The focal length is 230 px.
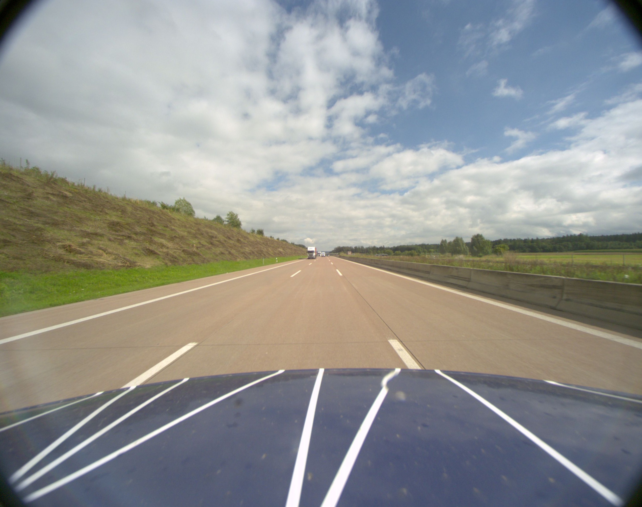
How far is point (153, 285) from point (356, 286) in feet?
40.1

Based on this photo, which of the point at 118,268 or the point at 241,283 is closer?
the point at 241,283

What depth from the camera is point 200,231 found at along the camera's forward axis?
3858cm

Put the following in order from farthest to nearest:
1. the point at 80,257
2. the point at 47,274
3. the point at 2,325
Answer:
the point at 80,257 → the point at 47,274 → the point at 2,325

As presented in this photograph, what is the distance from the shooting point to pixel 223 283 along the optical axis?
13779mm

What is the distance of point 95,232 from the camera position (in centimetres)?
1822

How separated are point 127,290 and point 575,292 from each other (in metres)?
17.7

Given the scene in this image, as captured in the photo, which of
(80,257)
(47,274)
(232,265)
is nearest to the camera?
(47,274)

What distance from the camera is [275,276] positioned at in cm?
1703

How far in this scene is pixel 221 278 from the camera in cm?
1687

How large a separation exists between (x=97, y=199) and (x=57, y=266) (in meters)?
16.6

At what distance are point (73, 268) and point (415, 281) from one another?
19.6 m

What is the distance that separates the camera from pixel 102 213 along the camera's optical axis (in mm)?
22083

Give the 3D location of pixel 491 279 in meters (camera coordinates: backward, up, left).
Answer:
(-7.98, -0.82, -5.98)

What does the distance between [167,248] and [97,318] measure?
65.7 feet

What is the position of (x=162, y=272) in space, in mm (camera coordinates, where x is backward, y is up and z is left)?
(-18803, -1348, 13323)

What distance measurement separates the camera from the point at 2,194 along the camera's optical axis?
15402mm

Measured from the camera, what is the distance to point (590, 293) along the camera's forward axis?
5054mm

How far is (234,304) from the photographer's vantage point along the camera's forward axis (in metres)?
7.83

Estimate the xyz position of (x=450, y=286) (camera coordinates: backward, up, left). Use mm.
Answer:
(-10328, -1392, -5893)

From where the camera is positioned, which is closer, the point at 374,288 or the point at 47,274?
the point at 374,288

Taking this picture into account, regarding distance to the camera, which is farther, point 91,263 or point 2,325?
point 91,263

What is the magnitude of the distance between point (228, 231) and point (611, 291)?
59476 mm
